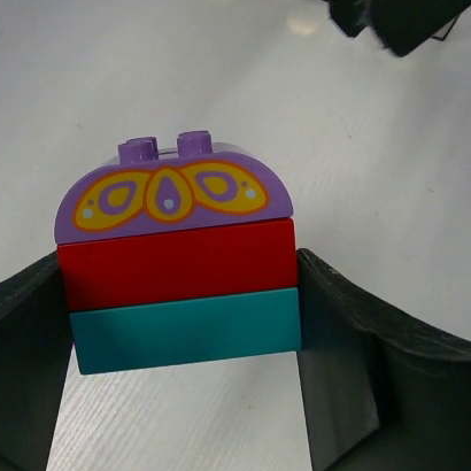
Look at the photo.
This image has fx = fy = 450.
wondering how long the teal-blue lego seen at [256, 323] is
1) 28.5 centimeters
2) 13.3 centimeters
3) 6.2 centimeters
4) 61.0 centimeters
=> 3
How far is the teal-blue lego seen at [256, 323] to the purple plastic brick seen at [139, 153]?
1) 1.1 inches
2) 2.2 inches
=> 2
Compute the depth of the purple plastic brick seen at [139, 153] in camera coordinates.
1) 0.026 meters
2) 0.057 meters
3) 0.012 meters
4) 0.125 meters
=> 4
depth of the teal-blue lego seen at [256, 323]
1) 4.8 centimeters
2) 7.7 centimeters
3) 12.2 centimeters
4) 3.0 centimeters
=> 3
